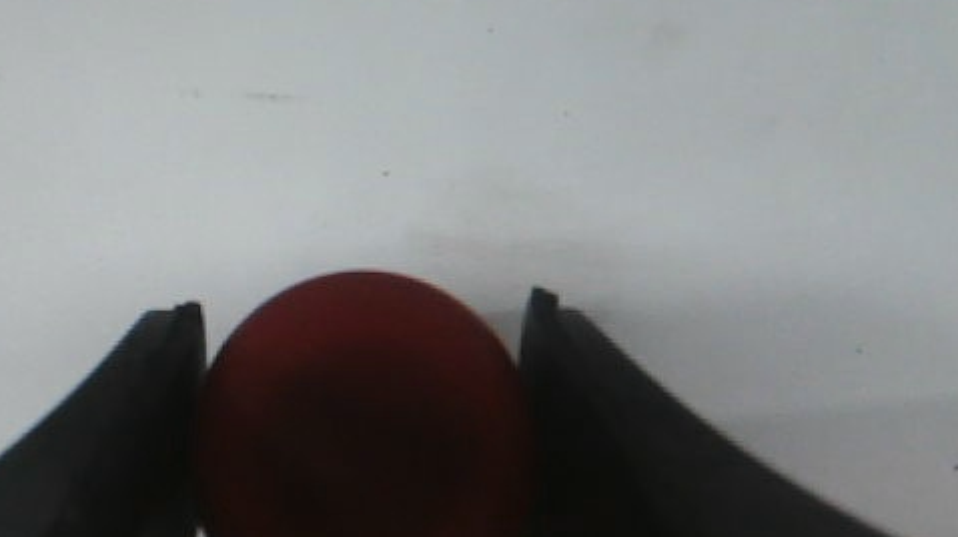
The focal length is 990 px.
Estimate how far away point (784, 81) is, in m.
0.186
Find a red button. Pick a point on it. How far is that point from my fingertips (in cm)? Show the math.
Where the fingertips would meet: at (356, 434), depth ≈ 11.6 cm
Red button: at (363, 449), depth ≈ 9.8 cm
Ahead = object depth - fingertip depth = 9.8 - 11.6 = -1.8 cm
Right of the fingertips ≈ 0.1 cm
Down from the fingertips ≈ -0.4 cm
Total distance = √(ahead² + right² + down²) = √((-1.8)² + 0.1² + (-0.4)²) = 1.8 cm
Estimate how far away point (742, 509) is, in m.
0.071
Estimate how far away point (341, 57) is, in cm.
18.6
